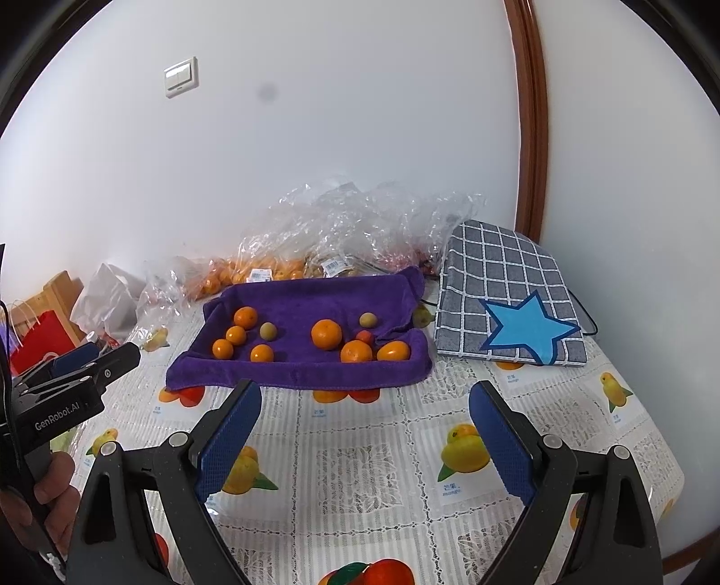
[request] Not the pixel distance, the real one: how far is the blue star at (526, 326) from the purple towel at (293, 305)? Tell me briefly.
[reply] Close to 388 mm.
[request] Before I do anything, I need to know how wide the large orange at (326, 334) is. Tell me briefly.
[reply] roughly 43 mm
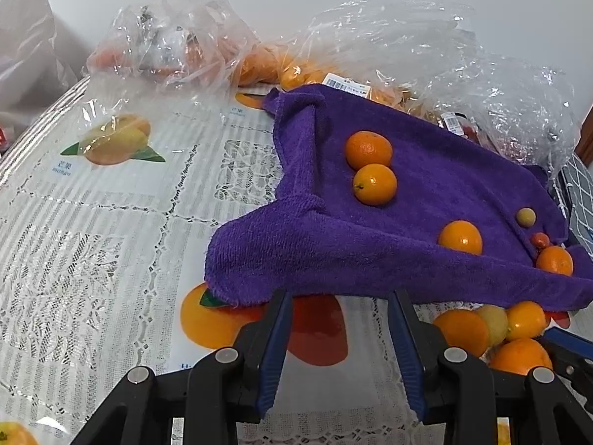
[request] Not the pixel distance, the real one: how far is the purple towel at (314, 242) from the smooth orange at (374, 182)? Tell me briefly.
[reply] Close to 87 mm.
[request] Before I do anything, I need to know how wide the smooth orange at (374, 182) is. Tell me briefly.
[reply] roughly 33 mm
